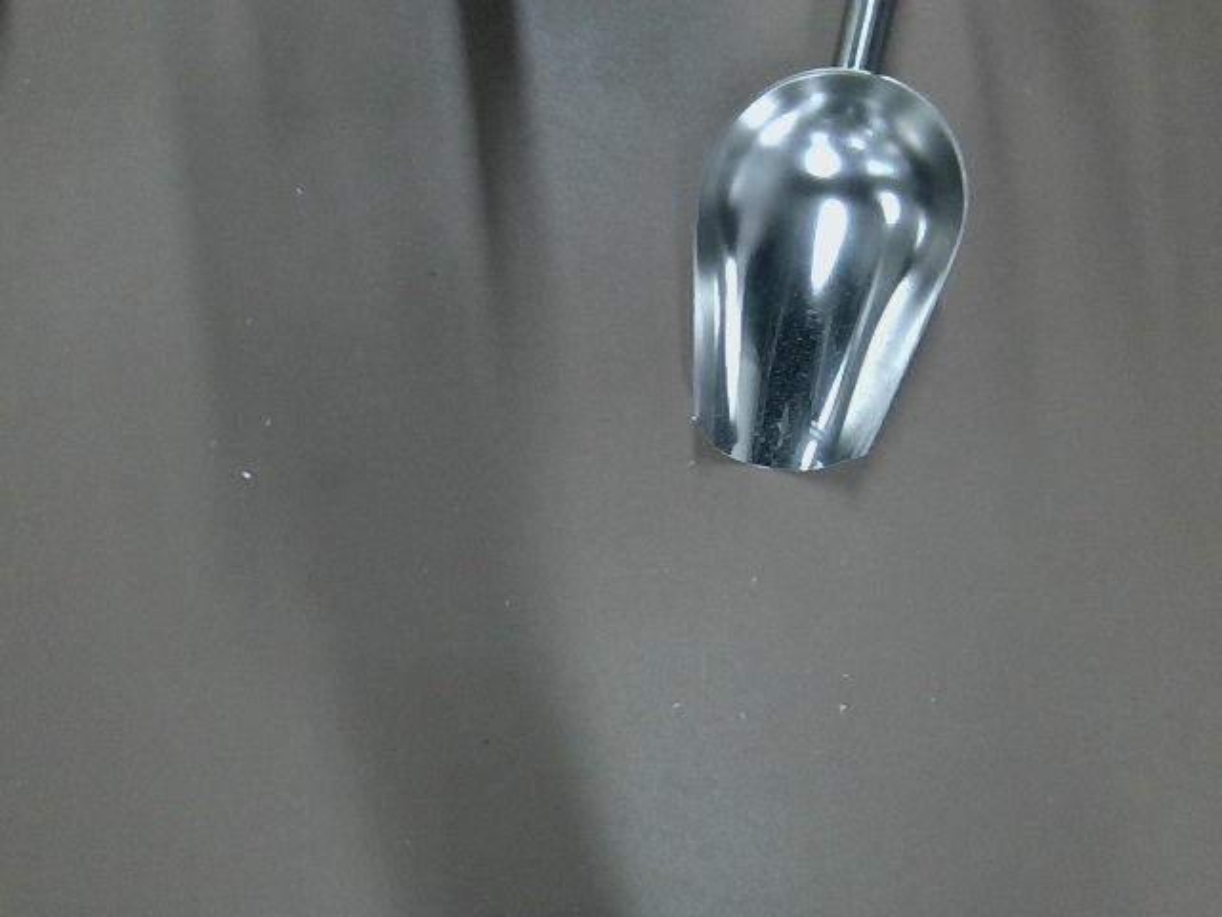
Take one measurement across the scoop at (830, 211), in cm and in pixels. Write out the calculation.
True span ≈ 15.4 cm
Edges: (820, 468), (837, 52)
Span in pixels = √((837 − 820)² + (468 − 52)²) = 416 px
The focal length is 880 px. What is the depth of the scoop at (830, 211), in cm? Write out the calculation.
Depth = focal length × true span / span in pixels = 880 × 15.4 / 416 = 32.6 cm
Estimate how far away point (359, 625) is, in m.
0.362
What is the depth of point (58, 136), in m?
0.363
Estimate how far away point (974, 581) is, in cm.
35.6
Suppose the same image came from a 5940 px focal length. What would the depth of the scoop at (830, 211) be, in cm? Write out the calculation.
Depth = focal length × true span / span in pixels = 5940 × 15.4 / 416 = 219.9 cm
